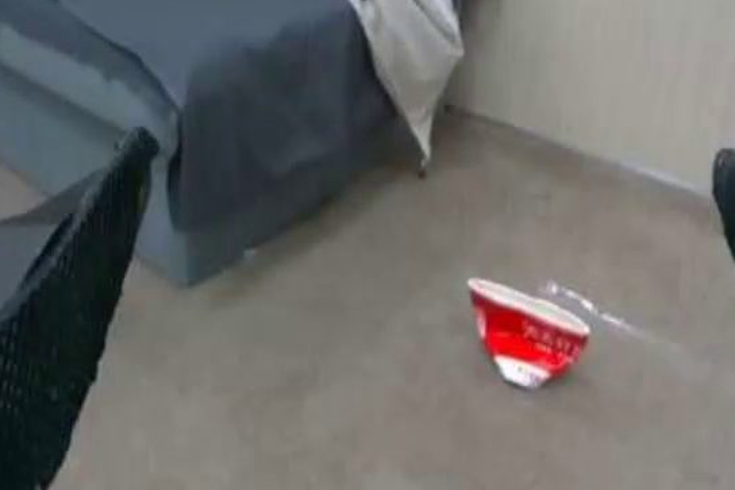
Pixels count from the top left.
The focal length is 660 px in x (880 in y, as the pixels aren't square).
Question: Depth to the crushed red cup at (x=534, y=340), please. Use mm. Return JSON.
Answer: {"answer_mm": 825}

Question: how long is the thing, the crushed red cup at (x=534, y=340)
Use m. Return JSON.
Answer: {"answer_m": 0.130}

